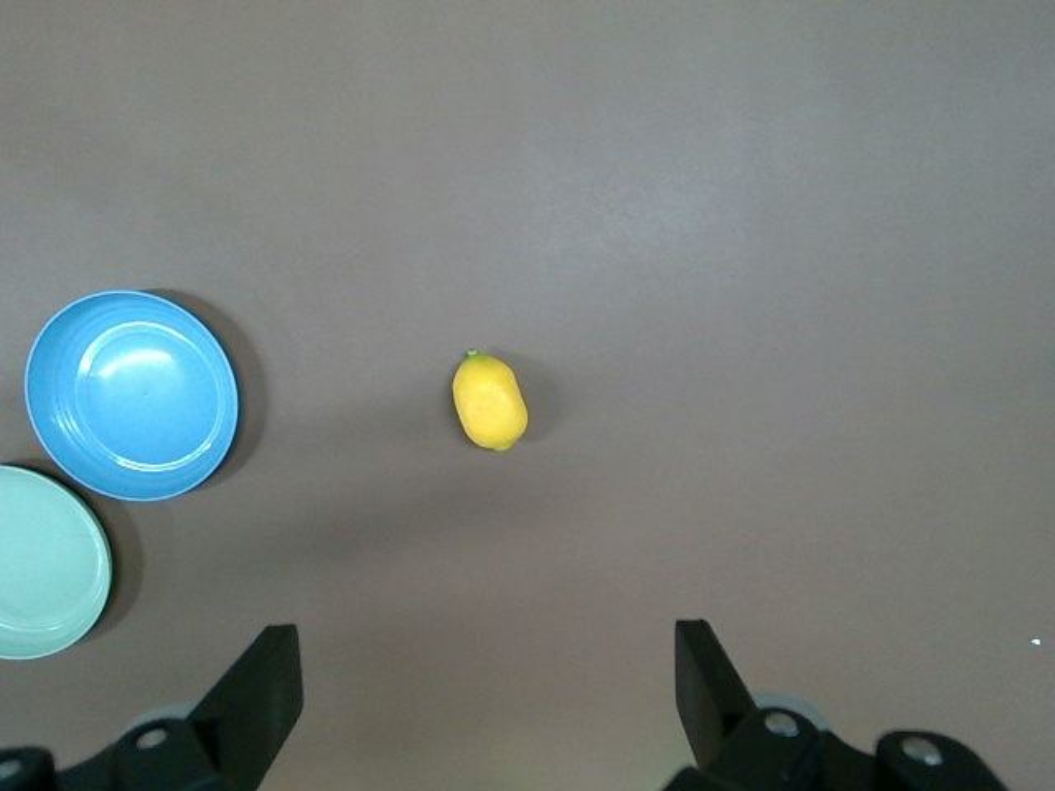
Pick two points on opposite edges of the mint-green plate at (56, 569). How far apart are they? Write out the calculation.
Physical span ≈ 16.9 cm
Endpoints: (56, 483), (56, 651)
Apparent span = 651 - 483 = 168 px
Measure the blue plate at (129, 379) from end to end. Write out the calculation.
Physical span ≈ 19.2 cm
Endpoints: (27, 396), (236, 396)
Apparent span = 236 - 27 = 209 px
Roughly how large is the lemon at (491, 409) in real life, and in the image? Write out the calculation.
Physical span ≈ 9.0 cm
Endpoints: (470, 352), (506, 448)
Apparent span = sqrt((506 - 470)^2 + (448 - 352)^2) = 103 px
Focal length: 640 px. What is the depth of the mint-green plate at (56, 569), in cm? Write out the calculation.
Distance from the camera = focal length * physical span / apparent span = 640 * 16.9 / 168 = 64.4 cm
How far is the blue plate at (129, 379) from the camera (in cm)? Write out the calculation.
Distance from the camera = focal length * physical span / apparent span = 640 * 19.2 / 209 = 58.8 cm
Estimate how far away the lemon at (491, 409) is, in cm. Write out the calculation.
Distance from the camera = focal length * physical span / apparent span = 640 * 9.0 / 103 = 55.9 cm
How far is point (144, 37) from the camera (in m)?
0.557
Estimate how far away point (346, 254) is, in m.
0.584
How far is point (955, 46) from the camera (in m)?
0.543
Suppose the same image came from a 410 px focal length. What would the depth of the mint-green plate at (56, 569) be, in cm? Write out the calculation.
Distance from the camera = focal length * physical span / apparent span = 410 * 16.9 / 168 = 41.2 cm
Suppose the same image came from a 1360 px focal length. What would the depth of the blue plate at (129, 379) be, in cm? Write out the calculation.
Distance from the camera = focal length * physical span / apparent span = 1360 * 19.2 / 209 = 124.9 cm
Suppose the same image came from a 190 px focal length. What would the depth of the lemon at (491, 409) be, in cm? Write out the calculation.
Distance from the camera = focal length * physical span / apparent span = 190 * 9.0 / 103 = 16.6 cm
